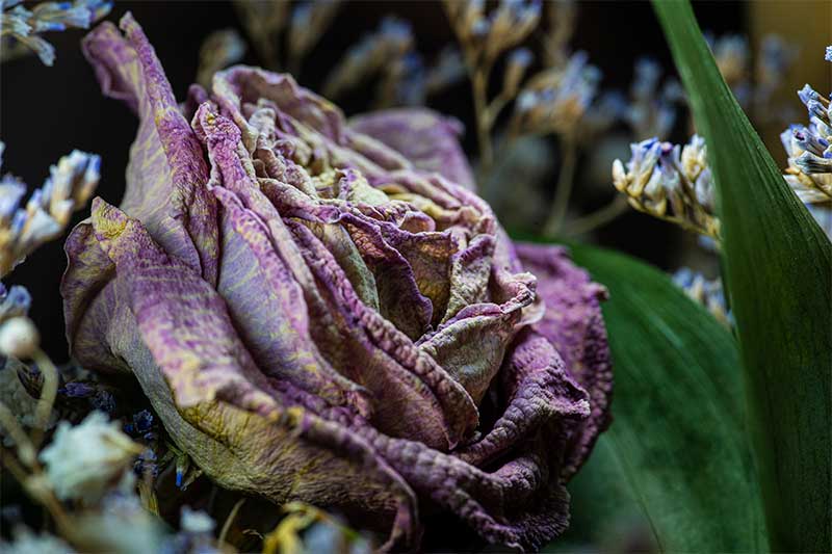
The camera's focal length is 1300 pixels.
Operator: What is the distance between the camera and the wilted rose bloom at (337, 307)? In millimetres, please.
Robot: About 114 millimetres
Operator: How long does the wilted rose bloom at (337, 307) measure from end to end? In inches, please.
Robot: About 2.3 inches
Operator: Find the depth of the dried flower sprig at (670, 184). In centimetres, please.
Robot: About 14.4 centimetres
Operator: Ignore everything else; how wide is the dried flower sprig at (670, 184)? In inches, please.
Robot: About 0.5 inches
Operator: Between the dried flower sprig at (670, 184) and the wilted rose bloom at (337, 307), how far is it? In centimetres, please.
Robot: About 4.8 centimetres
